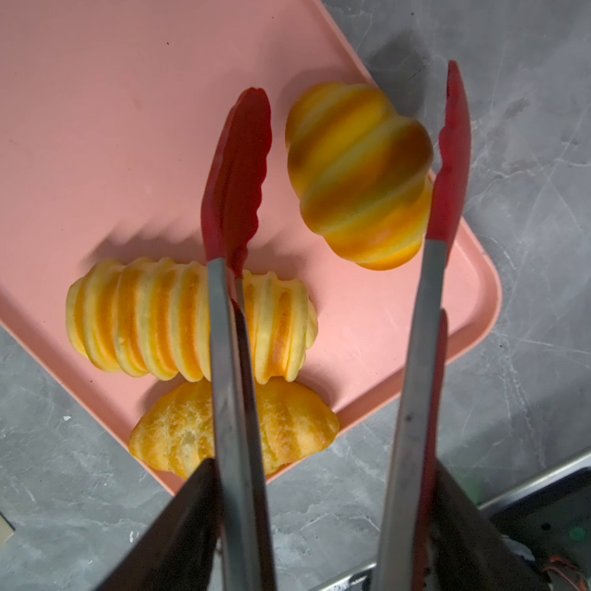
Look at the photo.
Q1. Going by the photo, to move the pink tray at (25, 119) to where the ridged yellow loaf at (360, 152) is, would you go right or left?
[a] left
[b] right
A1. b

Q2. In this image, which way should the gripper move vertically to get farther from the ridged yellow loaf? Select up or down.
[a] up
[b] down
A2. b

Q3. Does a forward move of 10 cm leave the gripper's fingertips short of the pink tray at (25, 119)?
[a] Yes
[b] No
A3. a

